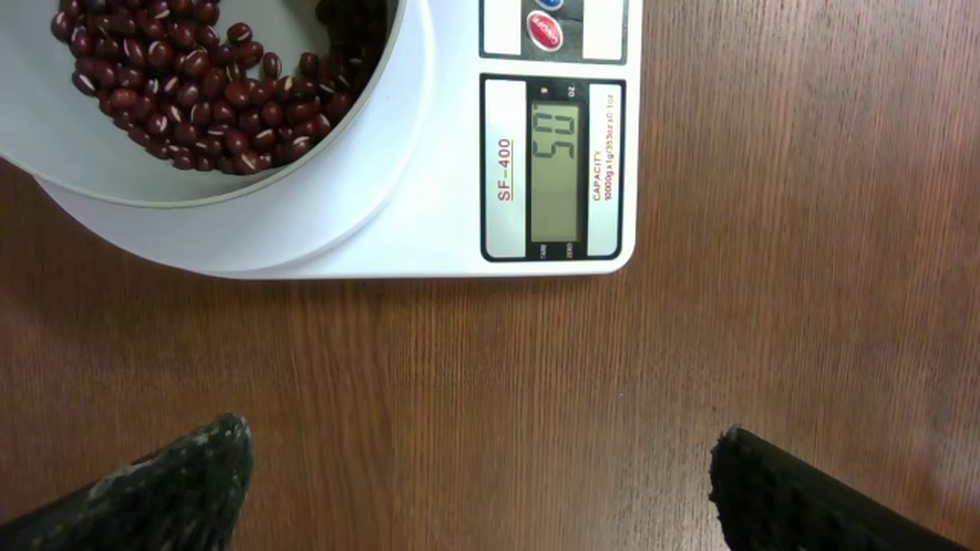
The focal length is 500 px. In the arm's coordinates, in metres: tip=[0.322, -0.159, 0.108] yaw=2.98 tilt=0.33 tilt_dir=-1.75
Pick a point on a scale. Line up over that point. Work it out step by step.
Scale: at (470, 182)
Where the gripper would land: (487, 321)
Error right in the image ~ -0.006 m
Error up in the image ~ 0.057 m
Image right, in the arm's axes = (cos(yaw), sin(yaw)) = (cos(2.98), sin(2.98)) = (-0.987, 0.161)
Image up, in the arm's axes = (-sin(yaw), cos(yaw)) = (-0.161, -0.987)
Move = error right * image right + error up * image up = -0.006 * (-0.987, 0.161) + 0.057 * (-0.161, -0.987) = (-0.003, -0.057) m
Goal = tip + move = (0.322, -0.159) + (-0.003, -0.057) = (0.319, -0.216) m
Distance to move = sqrt((-0.003)**2 + (-0.057)**2) = 0.057 m
Lined up before moving (within 0.02 m)? 0.057 >= 0.02, so no
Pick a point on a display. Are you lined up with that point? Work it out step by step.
Display: at (556, 129)
Where the gripper would land: (487, 321)
Error right in the image ~ 0.026 m
Error up in the image ~ 0.077 m
Image right, in the arm's axes = (cos(yaw), sin(yaw)) = (cos(2.98), sin(2.98)) = (-0.987, 0.161)
Image up, in the arm's axes = (-sin(yaw), cos(yaw)) = (-0.161, -0.987)
Move = error right * image right + error up * image up = 0.026 * (-0.987, 0.161) + 0.077 * (-0.161, -0.987) = (-0.038, -0.072) m
Goal = tip + move = (0.322, -0.159) + (-0.038, -0.072) = (0.284, -0.231) m
Distance to move = sqrt((-0.038)**2 + (-0.072)**2) = 0.081 m
Lined up (within 0.02 m)? 0.081 >= 0.02, so no
